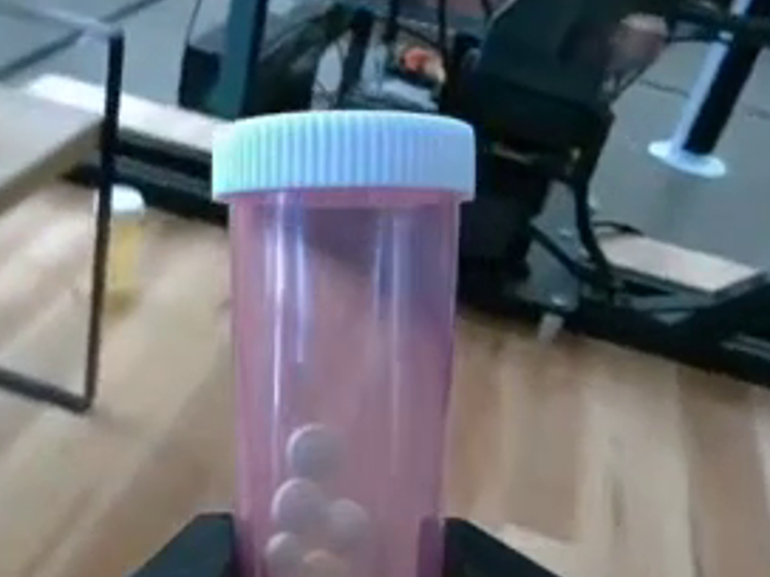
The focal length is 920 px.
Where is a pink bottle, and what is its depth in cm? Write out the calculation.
Pixel: (341, 425)
Endpoints: (236, 429), (443, 429)
Apparent size = 443 - 236 = 207 px
True size: about 2.1 cm
Distance = focal length * true size / apparent size = 920 * 2.1 / 207 = 9.3 cm
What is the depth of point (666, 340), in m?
0.571
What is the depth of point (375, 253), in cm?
8.9
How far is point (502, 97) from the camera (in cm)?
51.2
